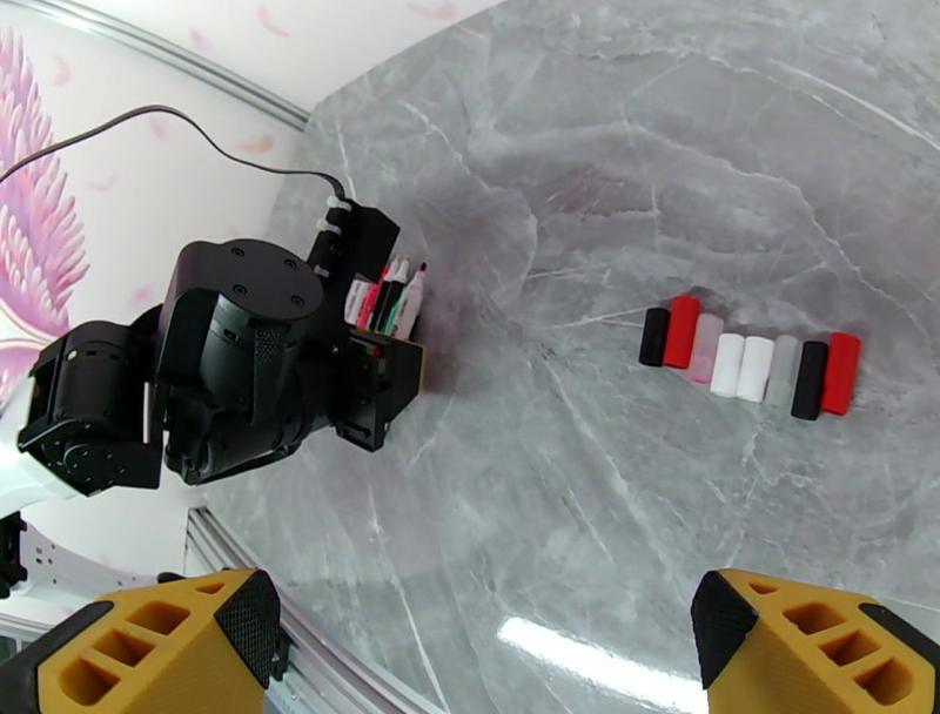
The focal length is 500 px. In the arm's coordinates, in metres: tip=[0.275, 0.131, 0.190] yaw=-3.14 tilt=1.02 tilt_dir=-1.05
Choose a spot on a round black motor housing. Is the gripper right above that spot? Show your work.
Round black motor housing: at (253, 288)
Going straight down, the gripper lands at: (712, 548)
Error right in the image ≈ -0.119 m
Error up in the image ≈ 0.109 m
Image right, in the arm's axes = (cos(yaw), sin(yaw)) = (cos(-3.14), sin(-3.14)) = (-1.000, -0.002)
Image up, in the arm's axes = (-sin(yaw), cos(yaw)) = (0.002, -1.000)
Move = error right · image right + error up · image up = -0.119 · (-1.000, -0.002) + 0.109 · (0.002, -1.000) = (0.119, -0.109) m
New position = tip + move = (0.275, 0.131) + (0.119, -0.109) = (0.394, 0.022) m
Distance to move = √(0.119² + (-0.109)²) = 0.161 m
Lined up (within 0.02 m)? 0.161 ≥ 0.02, so no
